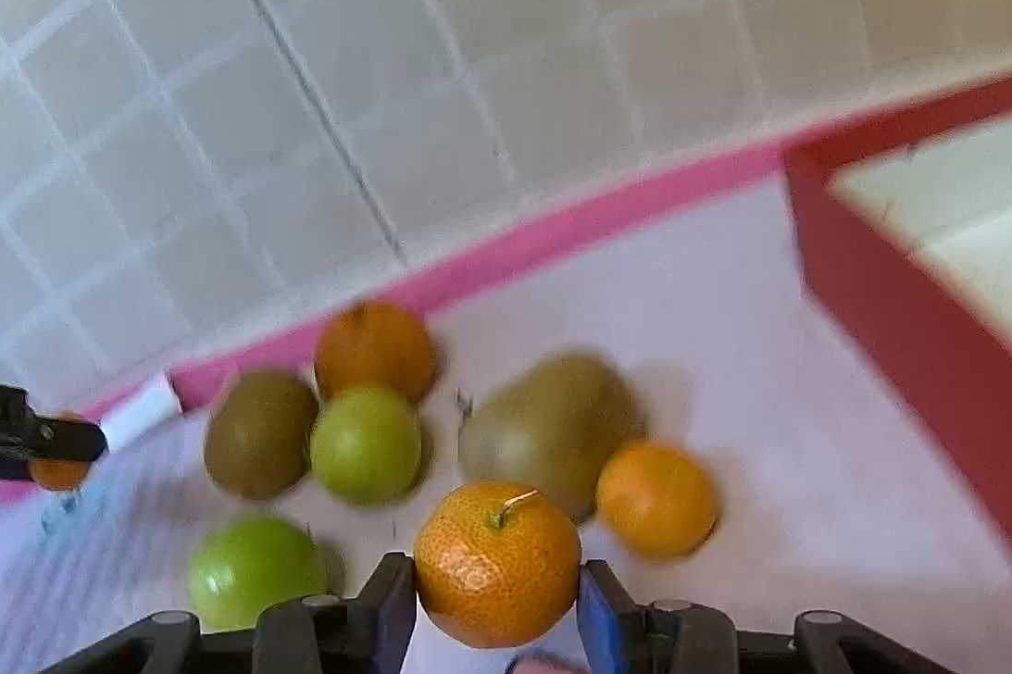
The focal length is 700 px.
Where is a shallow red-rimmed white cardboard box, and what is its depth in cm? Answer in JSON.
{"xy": [966, 233], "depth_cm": 25.3}
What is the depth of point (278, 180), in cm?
36.6
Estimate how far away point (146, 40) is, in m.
0.306
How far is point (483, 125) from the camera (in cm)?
35.4
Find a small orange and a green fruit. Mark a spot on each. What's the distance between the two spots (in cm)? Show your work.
Small orange: pixel (380, 342), depth: about 30.4 cm
Green fruit: pixel (364, 438), depth: about 27.0 cm
Difference across the image: about 4.1 cm
Depth difference = 30.4 - 27.0 = 3.4 cm
Total distance = sqrt(difference across the image^2 + depth difference^2) = sqrt(4.1^2 + 3.4^2) = 5.3 cm
